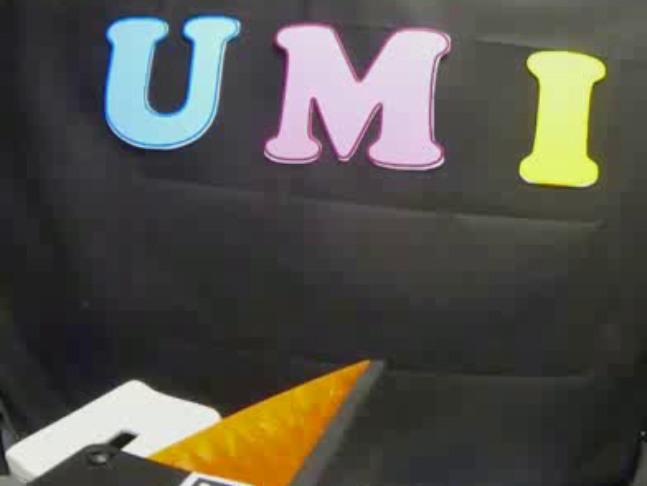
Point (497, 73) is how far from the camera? 96.1 cm
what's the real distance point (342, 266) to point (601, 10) 82.8 cm
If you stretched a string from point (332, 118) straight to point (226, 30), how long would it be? 31.9 cm
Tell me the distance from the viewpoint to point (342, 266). 111.2 cm
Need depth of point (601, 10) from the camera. 88.8 cm
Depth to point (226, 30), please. 103.6 cm
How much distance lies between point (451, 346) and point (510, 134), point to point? 53.4 cm
